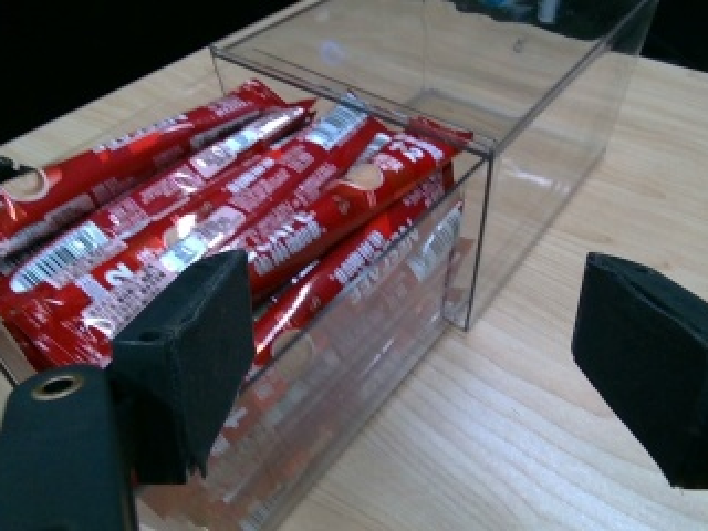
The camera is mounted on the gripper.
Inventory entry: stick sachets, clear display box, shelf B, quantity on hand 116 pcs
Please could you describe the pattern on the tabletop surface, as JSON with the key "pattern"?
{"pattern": "wood grain"}

Find the depth of the box wall seen at 523,133. Roughly is fine.
7 in

Depth of the bars seen at 237,189 from the viewer? Roughly is fine.
7 in

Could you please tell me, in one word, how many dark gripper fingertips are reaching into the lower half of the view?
Two

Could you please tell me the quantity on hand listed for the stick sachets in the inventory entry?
116 pcs

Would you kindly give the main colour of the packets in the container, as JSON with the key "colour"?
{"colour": "red"}

